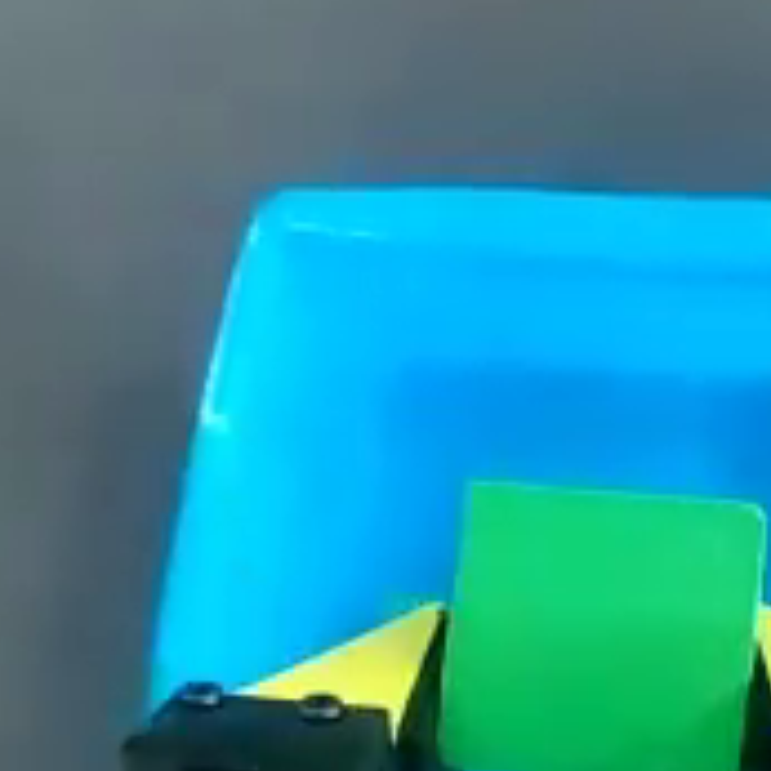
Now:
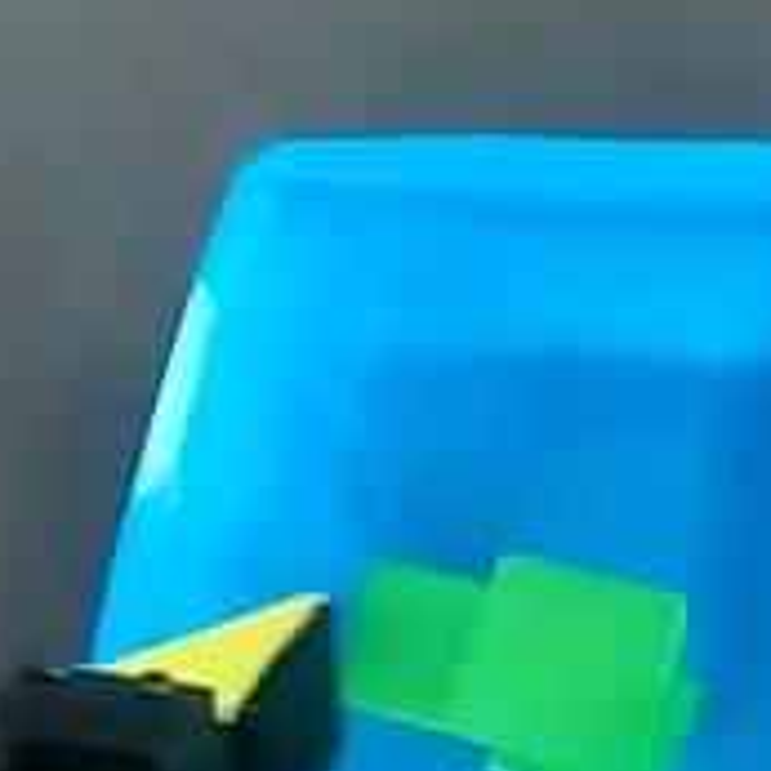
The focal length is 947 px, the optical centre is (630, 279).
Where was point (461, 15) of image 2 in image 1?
[464, 3]
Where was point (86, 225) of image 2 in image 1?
[94, 228]
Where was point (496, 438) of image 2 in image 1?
[514, 459]
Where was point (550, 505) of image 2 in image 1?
hidden
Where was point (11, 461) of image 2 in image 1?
[36, 474]
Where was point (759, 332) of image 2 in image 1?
[769, 362]
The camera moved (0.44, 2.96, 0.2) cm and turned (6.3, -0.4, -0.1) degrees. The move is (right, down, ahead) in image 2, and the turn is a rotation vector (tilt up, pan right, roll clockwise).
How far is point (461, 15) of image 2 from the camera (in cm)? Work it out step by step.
In image 1: (464, 3)
Lens distortion: too large to triangulate
Estimated depth ≈ 29.2 cm
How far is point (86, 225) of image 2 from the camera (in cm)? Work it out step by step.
In image 1: (94, 228)
Lens distortion: too large to triangulate
Estimated depth ≈ 25.9 cm
